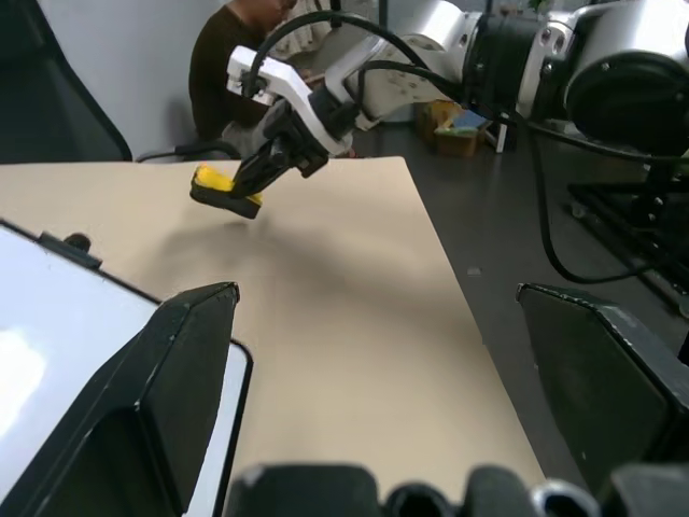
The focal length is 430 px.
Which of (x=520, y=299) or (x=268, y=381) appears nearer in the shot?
(x=520, y=299)

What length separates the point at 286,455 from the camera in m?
0.23

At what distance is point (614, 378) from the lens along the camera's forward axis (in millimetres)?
68

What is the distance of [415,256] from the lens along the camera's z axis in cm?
39.5

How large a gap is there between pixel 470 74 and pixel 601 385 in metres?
0.27

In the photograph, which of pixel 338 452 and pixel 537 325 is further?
pixel 338 452

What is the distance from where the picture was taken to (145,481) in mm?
63

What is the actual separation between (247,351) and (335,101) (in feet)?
0.67

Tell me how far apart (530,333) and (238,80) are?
30.5 cm

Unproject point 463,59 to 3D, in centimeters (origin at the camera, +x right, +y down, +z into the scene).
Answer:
(8.1, -14.0, 28.7)

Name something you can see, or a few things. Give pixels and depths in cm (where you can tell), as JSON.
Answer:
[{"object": "eraser", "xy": [221, 189], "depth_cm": 40.4}, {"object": "seated person", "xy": [212, 81]}]

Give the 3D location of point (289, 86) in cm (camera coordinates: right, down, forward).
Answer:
(-4.3, -13.6, 32.4)

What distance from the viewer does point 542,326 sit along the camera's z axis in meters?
0.09

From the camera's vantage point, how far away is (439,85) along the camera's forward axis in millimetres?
302

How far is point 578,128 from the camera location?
272 millimetres

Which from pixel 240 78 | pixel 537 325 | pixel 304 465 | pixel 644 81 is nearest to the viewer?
pixel 304 465

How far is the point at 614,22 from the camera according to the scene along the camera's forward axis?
0.24 meters
